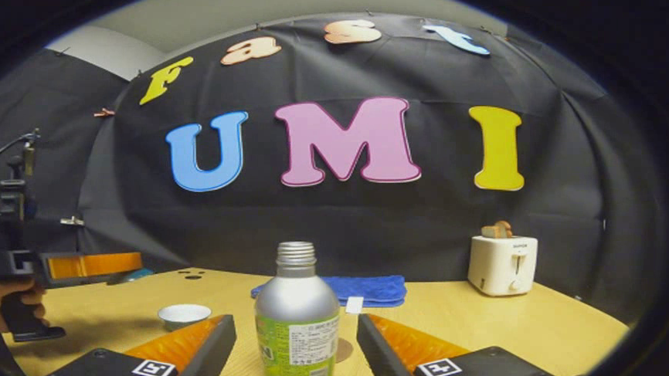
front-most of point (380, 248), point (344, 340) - Point (344, 340).
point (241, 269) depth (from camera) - 0.592 metres.
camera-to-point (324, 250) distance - 0.554 metres.
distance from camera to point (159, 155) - 0.617 metres.
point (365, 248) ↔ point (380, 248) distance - 0.038 metres.
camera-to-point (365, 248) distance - 0.540 metres.
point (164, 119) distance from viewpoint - 0.612 metres.
